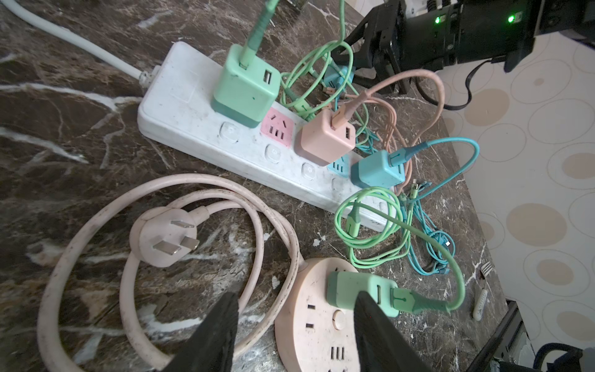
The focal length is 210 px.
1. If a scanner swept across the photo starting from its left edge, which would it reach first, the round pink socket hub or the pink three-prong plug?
The pink three-prong plug
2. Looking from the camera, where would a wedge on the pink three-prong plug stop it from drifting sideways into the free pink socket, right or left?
Right
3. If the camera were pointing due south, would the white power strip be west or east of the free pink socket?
East
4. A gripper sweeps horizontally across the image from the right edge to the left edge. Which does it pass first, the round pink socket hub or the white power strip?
The round pink socket hub
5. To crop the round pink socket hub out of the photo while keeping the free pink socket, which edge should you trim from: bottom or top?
Bottom
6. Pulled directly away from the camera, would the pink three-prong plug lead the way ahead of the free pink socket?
No
